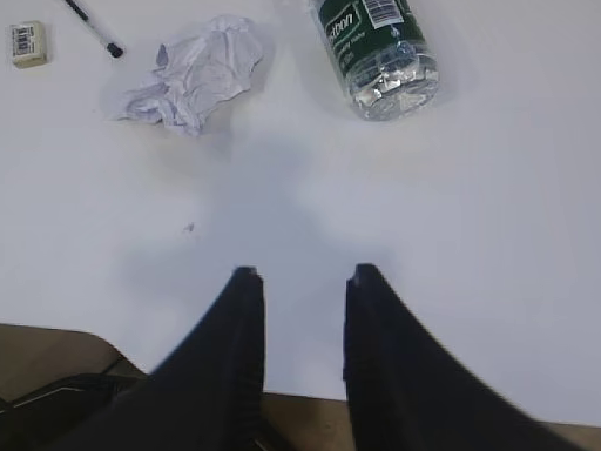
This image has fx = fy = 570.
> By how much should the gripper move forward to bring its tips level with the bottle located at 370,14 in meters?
0.282
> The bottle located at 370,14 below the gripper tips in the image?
no
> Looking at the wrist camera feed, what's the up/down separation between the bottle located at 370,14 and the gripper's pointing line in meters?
0.005 up
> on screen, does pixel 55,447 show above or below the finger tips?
below
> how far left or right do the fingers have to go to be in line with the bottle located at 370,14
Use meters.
0.050 to the right
